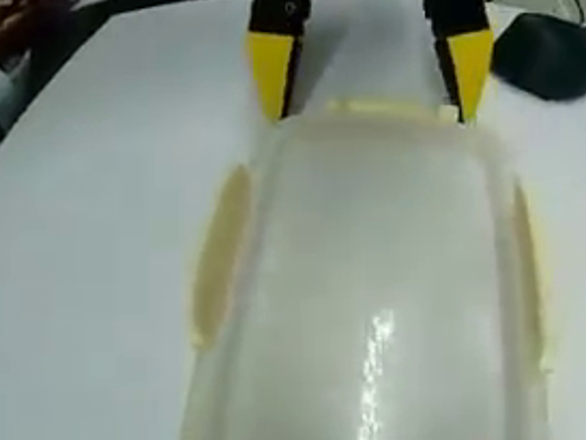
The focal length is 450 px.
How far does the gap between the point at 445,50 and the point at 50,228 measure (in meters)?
0.200

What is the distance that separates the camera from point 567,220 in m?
0.169

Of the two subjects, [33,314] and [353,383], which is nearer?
[353,383]

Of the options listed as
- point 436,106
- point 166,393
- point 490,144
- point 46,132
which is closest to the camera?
point 166,393

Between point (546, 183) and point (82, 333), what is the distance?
209 millimetres

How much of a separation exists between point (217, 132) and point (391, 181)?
0.095 metres

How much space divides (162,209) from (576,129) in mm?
213

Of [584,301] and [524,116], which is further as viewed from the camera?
[524,116]

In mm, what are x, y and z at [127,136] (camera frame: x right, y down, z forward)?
(-92, -49, 238)

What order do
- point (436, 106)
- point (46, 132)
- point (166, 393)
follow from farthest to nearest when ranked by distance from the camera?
1. point (46, 132)
2. point (436, 106)
3. point (166, 393)

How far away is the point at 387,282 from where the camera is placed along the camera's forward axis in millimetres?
152

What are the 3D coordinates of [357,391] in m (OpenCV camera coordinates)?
(0.019, 0.050, 0.125)

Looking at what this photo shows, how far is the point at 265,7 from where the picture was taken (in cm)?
18.5

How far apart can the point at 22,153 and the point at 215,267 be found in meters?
0.183

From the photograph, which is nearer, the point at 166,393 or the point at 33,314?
the point at 166,393

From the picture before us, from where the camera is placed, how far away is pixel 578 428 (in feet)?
0.377

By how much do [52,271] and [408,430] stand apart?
0.538 ft

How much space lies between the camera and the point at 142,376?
147 millimetres

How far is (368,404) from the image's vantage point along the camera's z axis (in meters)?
0.123

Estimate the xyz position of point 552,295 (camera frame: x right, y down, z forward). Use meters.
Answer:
(0.097, 0.025, 0.147)

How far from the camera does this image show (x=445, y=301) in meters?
0.144

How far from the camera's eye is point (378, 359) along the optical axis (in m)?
0.131

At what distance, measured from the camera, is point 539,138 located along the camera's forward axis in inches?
8.01
